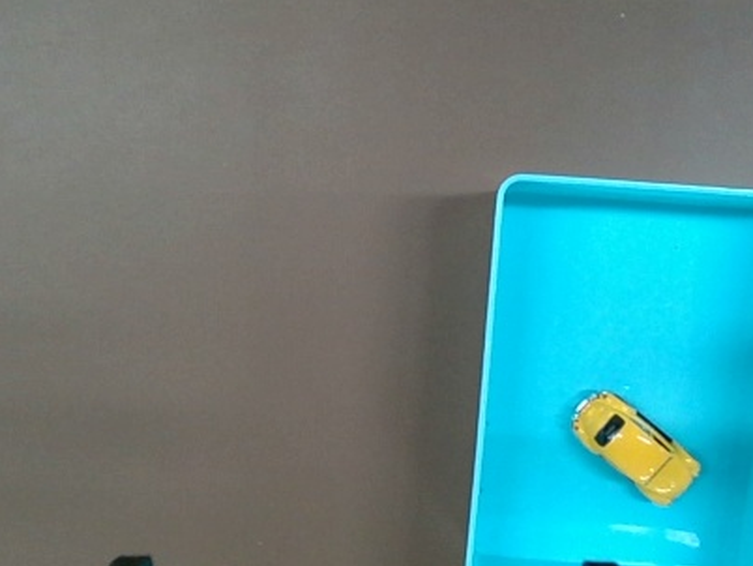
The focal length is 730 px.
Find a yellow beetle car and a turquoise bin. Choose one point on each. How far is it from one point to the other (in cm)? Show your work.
Yellow beetle car: at (611, 428), depth ≈ 54.4 cm
Turquoise bin: at (703, 302), depth ≈ 55.6 cm
Offset across the image ≈ 12.0 cm
Depth offset = 55.6 − 54.4 = 1.2 cm
Straight-line distance = √(offset across the image² + depth offset²) = √(12.0² + 1.2²) = 12.1 cm
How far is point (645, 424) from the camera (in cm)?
55.4
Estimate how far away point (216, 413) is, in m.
0.58
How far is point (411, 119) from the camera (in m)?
0.54
